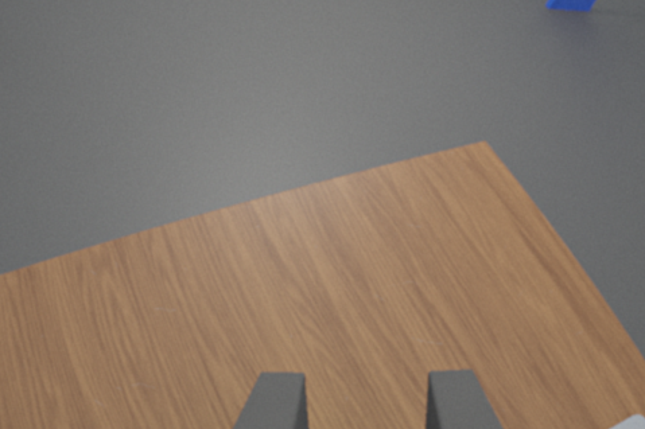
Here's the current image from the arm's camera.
### What's the spacing between the jaw tips and the spot at pixel 412,215?
391 millimeters

### Report the depth value at the spot at pixel 572,315.
465 millimeters

### From the wrist camera view, is the spot at pixel 572,315 on the gripper's left side?
No

